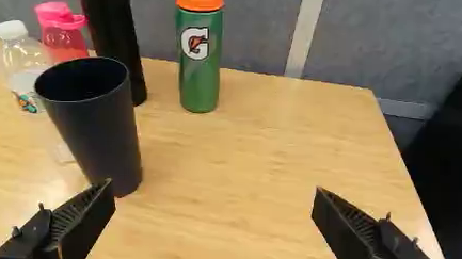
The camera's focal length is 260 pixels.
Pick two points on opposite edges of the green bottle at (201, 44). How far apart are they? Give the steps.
Actual size ≈ 7.0 cm
Opposite edges: (177, 44), (221, 44)
Size in the image = 221 - 177 = 44 px
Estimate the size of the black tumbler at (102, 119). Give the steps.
Actual size ≈ 17.0 cm
Opposite edges: (70, 61), (139, 183)
Size in the image = √((139 - 70)² + (183 - 61)²) = 140 px
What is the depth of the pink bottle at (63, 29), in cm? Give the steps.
Actual size ≈ 6.9 cm
Opposite edges: (41, 34), (83, 26)
Size in the image = √((83 - 41)² + (34 - 26)²) = 43 px
Distance = focal length · actual size / size in the image = 260 · 6.9 / 43 = 41.7 cm
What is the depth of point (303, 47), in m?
0.578
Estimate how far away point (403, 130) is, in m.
0.659
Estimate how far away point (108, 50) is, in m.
0.417
